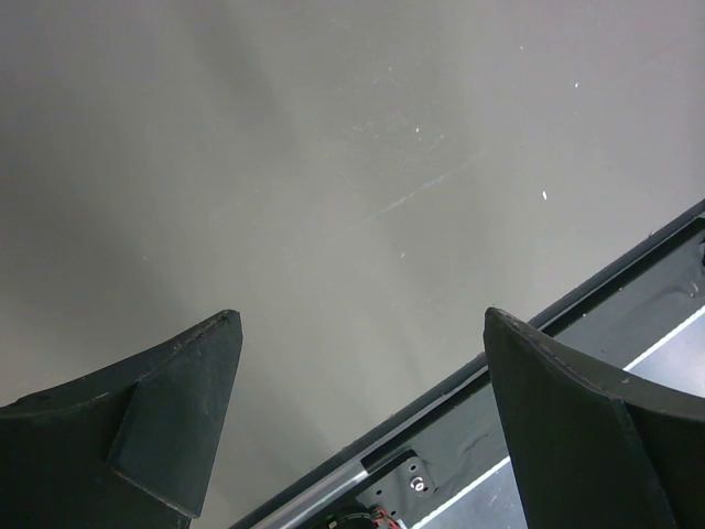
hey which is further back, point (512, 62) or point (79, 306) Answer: point (512, 62)
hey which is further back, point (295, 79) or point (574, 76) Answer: point (574, 76)
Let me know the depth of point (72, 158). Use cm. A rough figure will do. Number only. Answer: 23
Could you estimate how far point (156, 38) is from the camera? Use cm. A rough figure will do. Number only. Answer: 22
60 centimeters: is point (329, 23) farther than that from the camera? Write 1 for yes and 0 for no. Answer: 0
